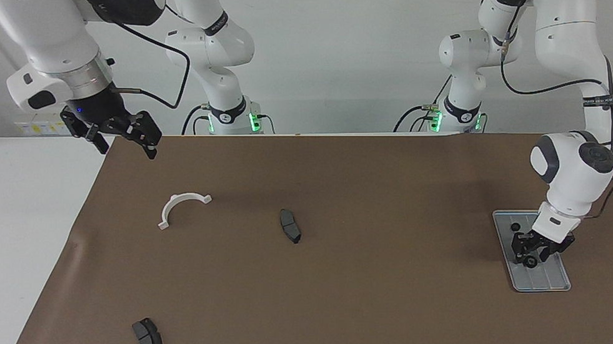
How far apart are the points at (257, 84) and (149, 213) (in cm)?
97.6
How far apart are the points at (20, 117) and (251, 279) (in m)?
1.718
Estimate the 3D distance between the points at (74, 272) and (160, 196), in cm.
27.8
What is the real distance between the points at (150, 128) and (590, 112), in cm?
88.0
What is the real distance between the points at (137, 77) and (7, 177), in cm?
81.1
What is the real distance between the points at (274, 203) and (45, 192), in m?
0.648
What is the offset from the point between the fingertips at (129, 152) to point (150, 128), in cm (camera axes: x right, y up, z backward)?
7.5, 3.2, 6.7
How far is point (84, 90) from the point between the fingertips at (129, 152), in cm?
18.5
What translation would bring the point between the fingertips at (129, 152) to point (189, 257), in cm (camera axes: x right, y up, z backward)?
0.7, -23.0, -25.5
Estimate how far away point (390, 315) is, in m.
0.898
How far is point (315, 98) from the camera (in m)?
1.901
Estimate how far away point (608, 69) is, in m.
0.779
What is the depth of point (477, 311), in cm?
90.6
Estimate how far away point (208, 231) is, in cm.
102.4
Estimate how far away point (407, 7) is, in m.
1.547
